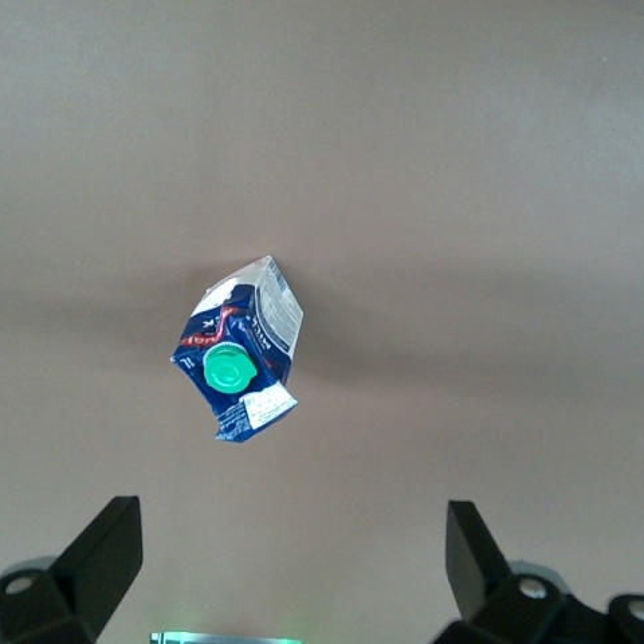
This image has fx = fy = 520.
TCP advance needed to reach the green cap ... 18.9 centimeters
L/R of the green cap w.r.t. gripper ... left
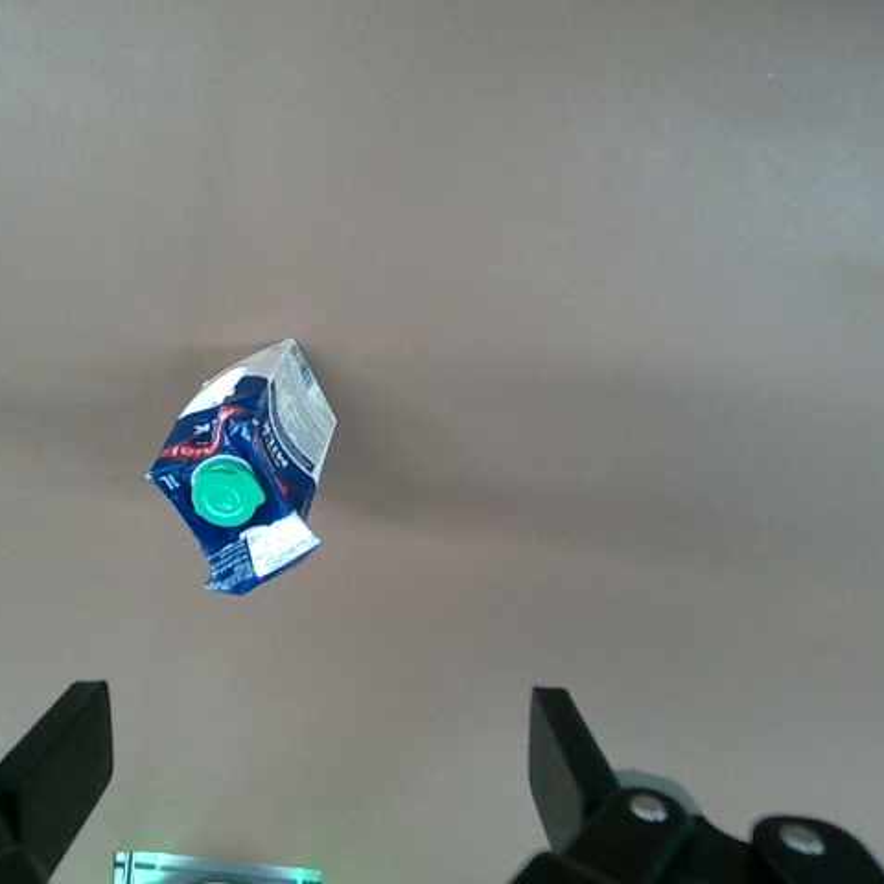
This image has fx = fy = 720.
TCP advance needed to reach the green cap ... 18.6 centimeters
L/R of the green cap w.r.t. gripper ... left
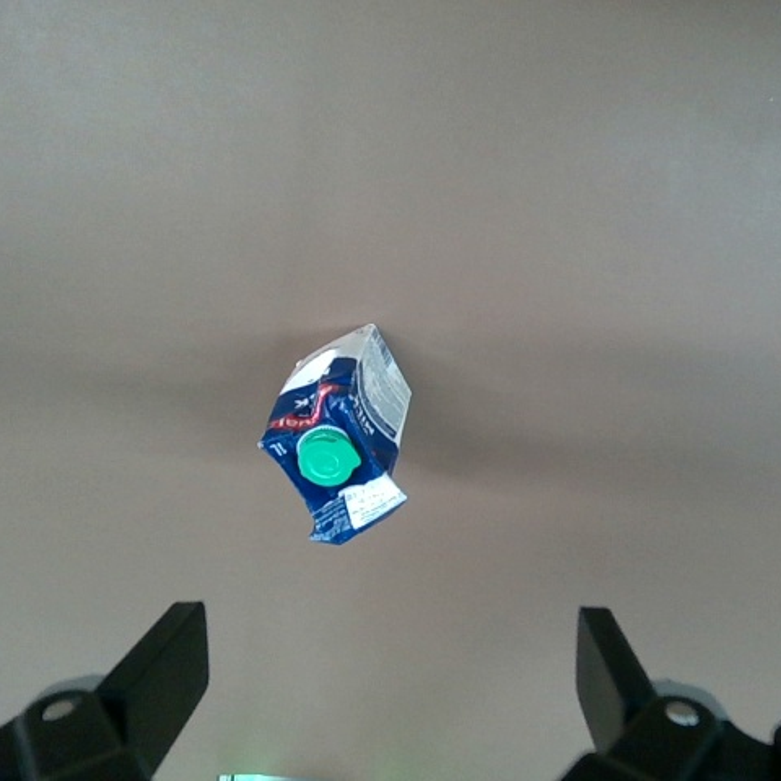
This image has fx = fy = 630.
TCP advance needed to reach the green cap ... 19.7 centimeters
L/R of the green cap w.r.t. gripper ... left
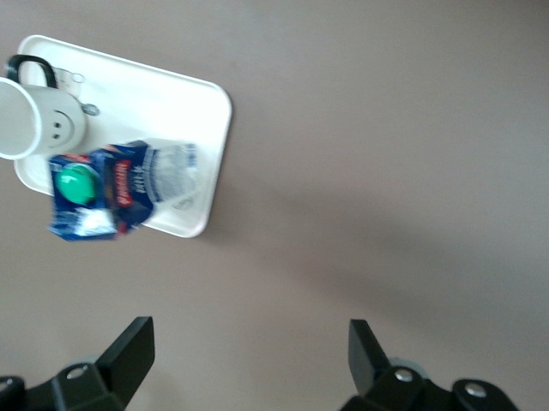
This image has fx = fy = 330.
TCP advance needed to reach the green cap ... 12.4 centimeters
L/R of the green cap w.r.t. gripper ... left
